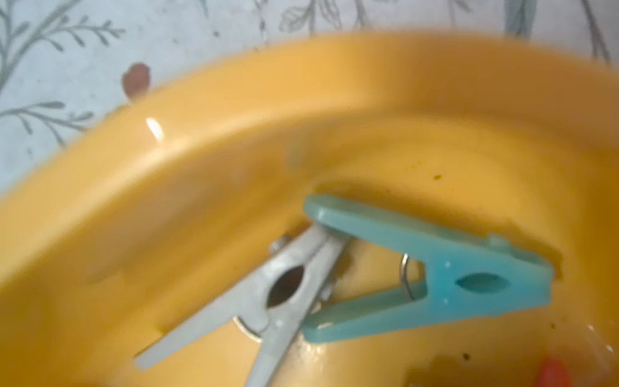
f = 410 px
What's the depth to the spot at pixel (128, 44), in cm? 11.0
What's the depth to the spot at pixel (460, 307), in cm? 8.3
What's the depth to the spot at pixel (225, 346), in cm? 11.1
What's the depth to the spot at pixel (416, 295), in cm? 8.8
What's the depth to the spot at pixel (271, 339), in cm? 9.4
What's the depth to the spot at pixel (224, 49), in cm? 10.5
